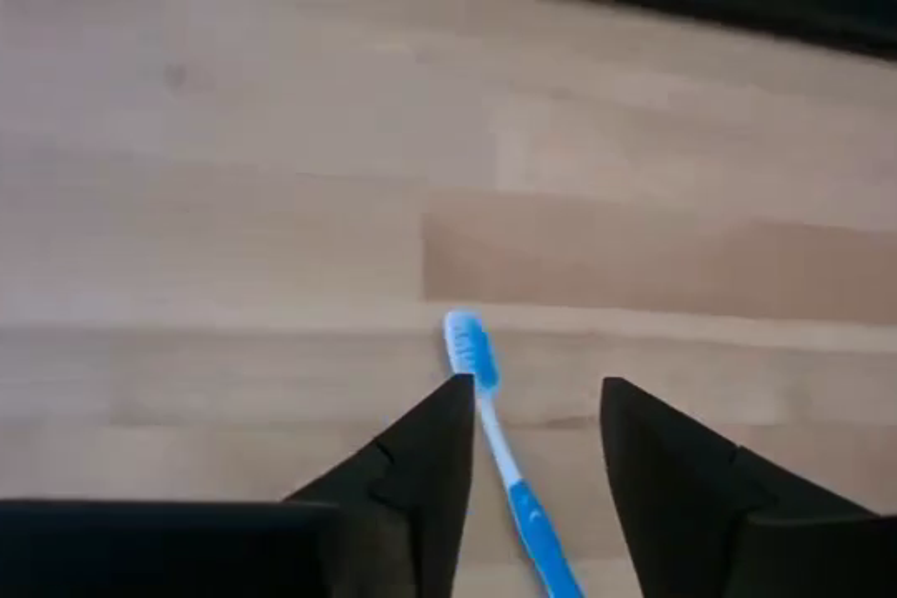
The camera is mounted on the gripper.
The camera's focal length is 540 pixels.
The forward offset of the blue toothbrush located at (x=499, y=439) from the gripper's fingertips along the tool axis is 2.8 inches.
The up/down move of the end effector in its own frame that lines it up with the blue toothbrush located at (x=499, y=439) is 2.3 inches down.
